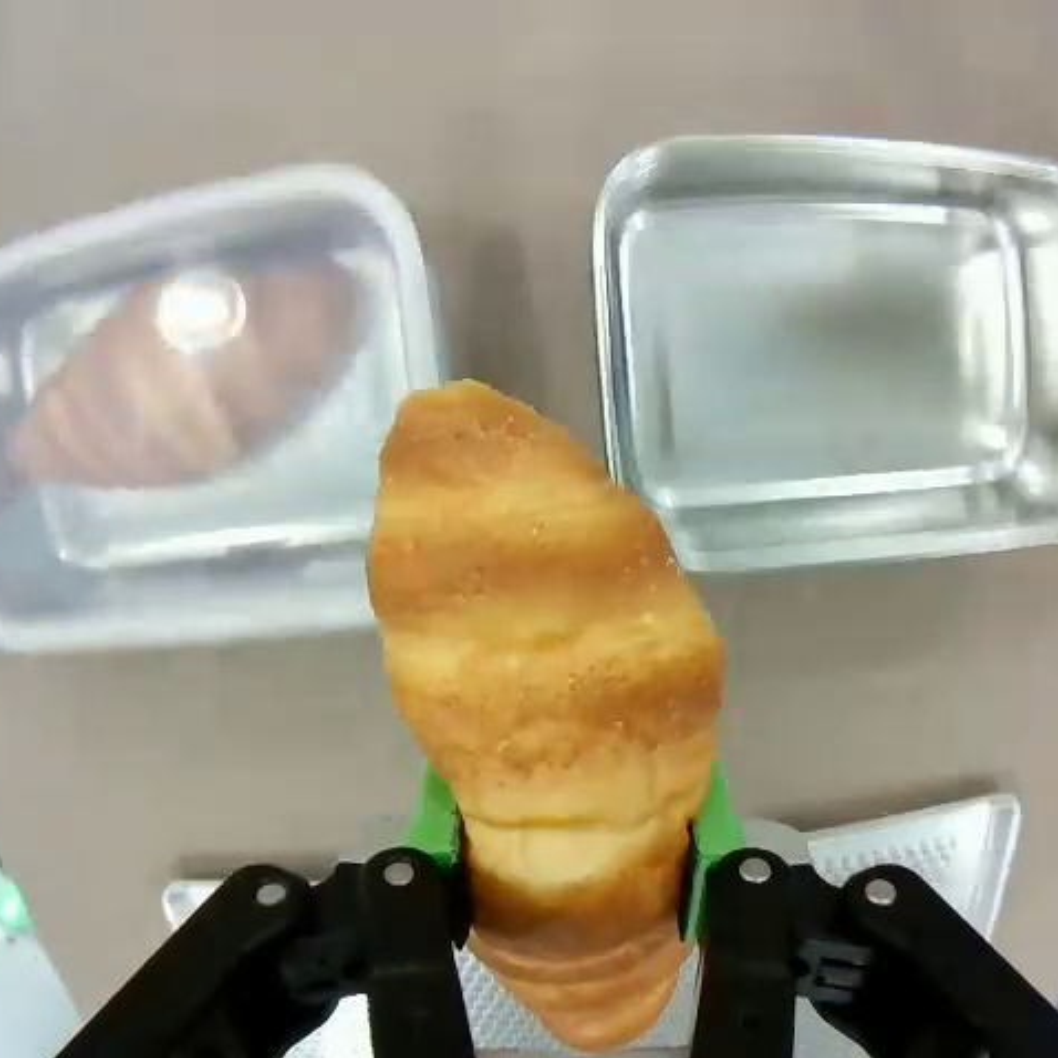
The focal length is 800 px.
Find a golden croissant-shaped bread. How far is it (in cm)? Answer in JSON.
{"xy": [552, 647], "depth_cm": 10.7}
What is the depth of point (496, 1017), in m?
0.35
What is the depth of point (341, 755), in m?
0.32
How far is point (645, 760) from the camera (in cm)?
10.8
